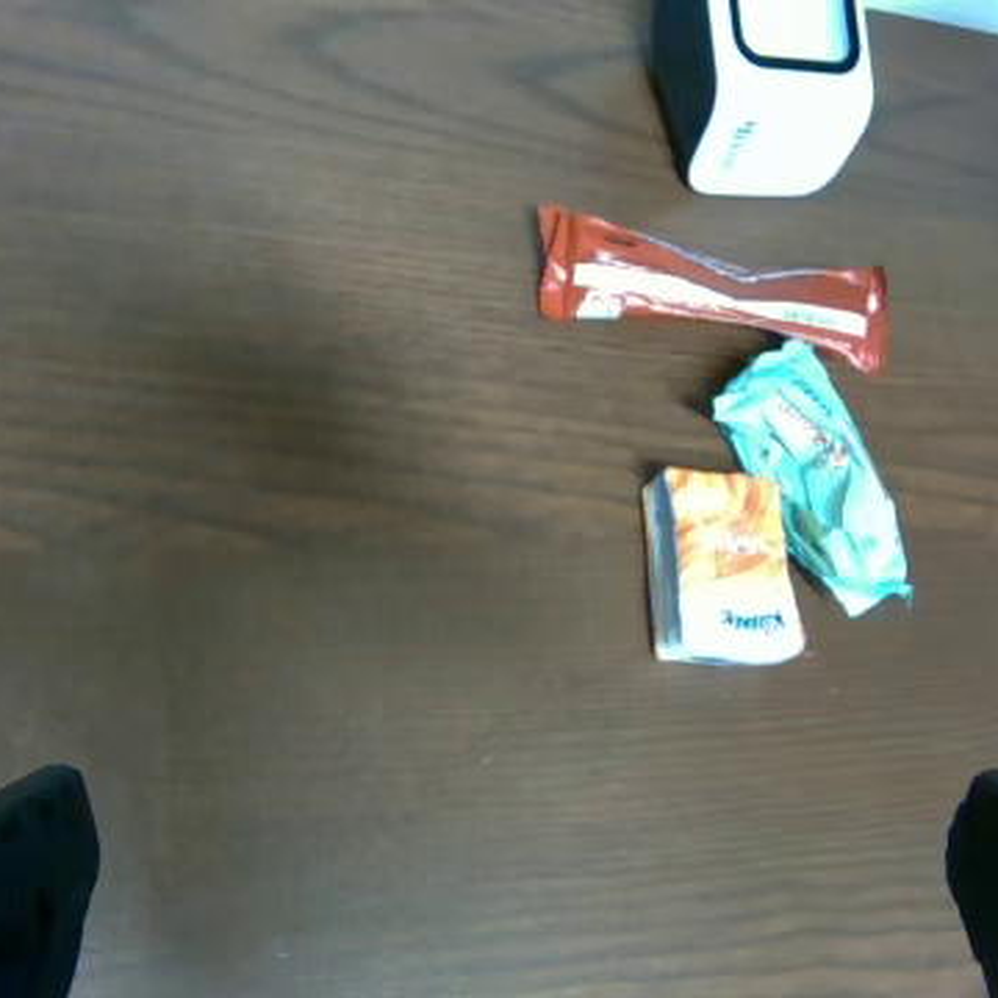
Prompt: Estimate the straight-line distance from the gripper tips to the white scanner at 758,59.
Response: 40.0 centimetres

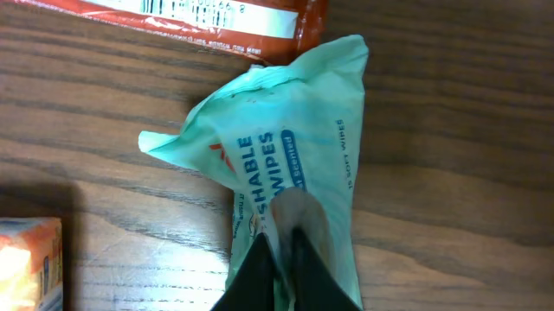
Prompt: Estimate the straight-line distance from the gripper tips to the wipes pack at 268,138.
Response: 4.0 centimetres

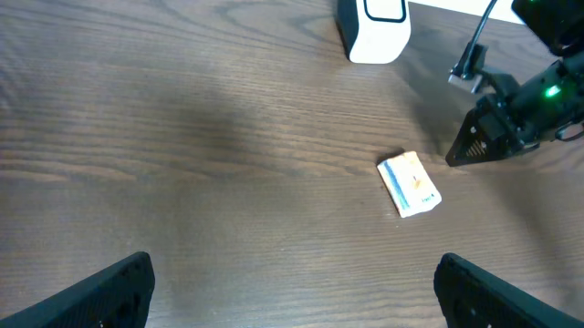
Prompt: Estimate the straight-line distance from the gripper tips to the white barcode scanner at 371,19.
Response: 40.1 centimetres

